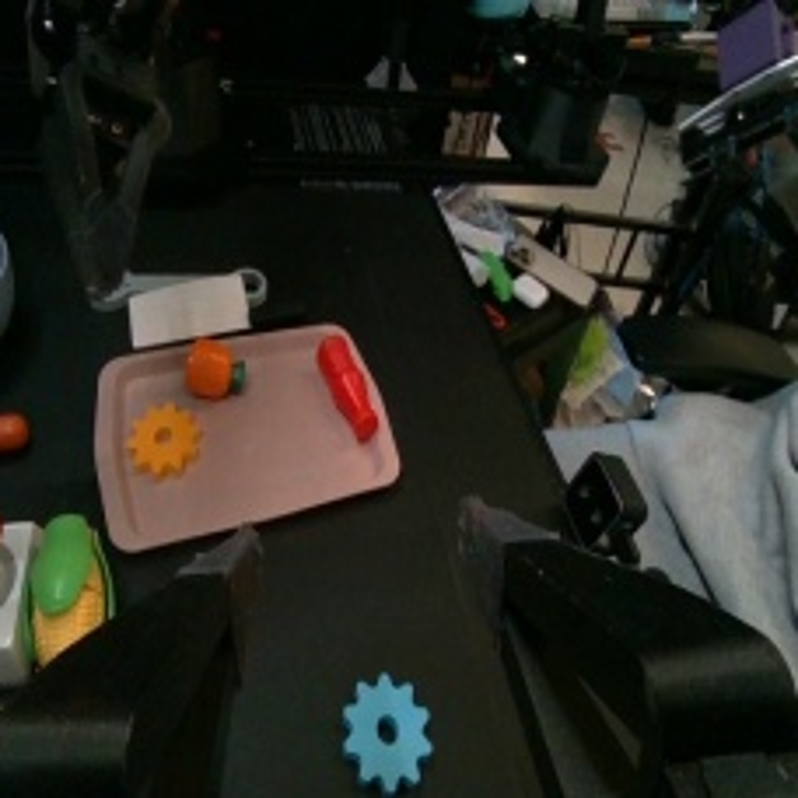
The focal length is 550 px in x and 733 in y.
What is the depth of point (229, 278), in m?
0.541
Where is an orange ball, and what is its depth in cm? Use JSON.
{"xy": [215, 365], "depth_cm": 45.2}
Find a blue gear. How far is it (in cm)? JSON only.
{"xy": [390, 729], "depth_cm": 33.4}
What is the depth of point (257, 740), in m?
0.325
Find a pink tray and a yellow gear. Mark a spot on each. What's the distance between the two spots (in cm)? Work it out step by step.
Pink tray: pixel (288, 474), depth ≈ 43.4 cm
Yellow gear: pixel (162, 439), depth ≈ 43.7 cm
Gap in the image plane ≈ 10.3 cm
Depth gap = 43.7 - 43.4 = 0.3 cm
Straight-line distance = √(gap in the image plane² + depth gap²) = √(10.3² + 0.3²) = 10.3 cm
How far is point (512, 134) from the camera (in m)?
0.850
